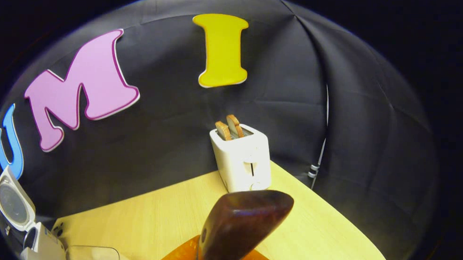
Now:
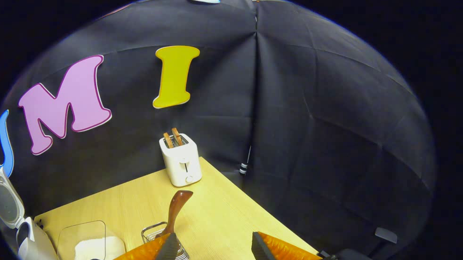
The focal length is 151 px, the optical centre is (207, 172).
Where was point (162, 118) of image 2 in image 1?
[212, 102]
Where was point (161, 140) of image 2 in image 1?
[213, 131]
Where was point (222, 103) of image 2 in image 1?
[288, 85]
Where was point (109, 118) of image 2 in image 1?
[136, 99]
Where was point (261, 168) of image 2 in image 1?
[338, 171]
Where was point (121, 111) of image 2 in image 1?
[155, 91]
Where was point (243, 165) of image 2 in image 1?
[313, 167]
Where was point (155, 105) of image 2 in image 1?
[201, 83]
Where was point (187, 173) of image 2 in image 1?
[253, 178]
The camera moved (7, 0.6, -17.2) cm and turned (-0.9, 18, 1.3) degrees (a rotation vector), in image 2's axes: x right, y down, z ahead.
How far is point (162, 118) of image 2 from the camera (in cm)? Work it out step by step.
Match in image 1: (212, 102)
Lens distortion: too large to triangulate
Estimated depth ≈ 55.8 cm
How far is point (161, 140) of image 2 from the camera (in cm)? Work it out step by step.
Match in image 1: (213, 131)
Lens distortion: too large to triangulate
Estimated depth ≈ 61.6 cm
